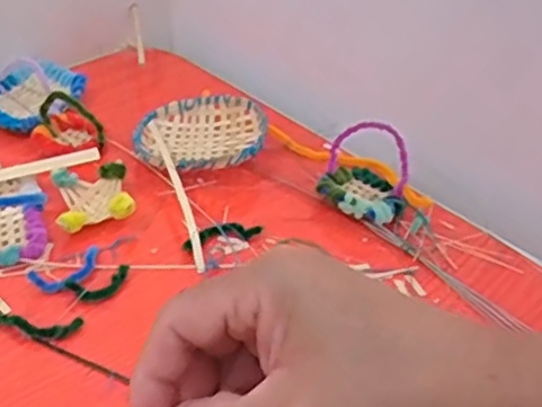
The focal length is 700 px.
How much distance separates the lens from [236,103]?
61.6 cm

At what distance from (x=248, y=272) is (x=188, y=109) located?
404mm

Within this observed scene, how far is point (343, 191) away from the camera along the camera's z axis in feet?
1.772

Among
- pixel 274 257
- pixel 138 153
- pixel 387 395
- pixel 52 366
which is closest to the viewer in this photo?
pixel 387 395

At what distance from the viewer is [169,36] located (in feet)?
2.576

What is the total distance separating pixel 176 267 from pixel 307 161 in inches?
6.67

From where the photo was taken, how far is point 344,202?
534 millimetres

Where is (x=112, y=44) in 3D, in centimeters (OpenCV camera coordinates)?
(-16.1, -16.1, 71.1)

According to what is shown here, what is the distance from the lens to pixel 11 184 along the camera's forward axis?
1.726 feet

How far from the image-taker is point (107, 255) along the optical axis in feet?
1.597

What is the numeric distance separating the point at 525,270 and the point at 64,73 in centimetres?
42.7

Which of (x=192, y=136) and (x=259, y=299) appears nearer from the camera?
(x=259, y=299)

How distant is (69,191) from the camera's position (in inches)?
20.41

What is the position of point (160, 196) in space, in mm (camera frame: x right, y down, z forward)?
(-86, -5, 546)

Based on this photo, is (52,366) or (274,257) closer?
(274,257)

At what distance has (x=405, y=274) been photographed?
0.500 m

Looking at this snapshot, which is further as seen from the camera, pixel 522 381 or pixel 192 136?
pixel 192 136

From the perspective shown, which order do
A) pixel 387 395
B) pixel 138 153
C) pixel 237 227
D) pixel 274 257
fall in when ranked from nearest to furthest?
pixel 387 395
pixel 274 257
pixel 237 227
pixel 138 153

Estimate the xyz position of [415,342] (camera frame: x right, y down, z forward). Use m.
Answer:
(0.044, 0.043, 0.218)

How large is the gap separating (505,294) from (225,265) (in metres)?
0.198

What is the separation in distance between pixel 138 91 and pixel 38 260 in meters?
0.285

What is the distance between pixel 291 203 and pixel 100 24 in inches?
11.40

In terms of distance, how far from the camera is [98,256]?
48.6 cm
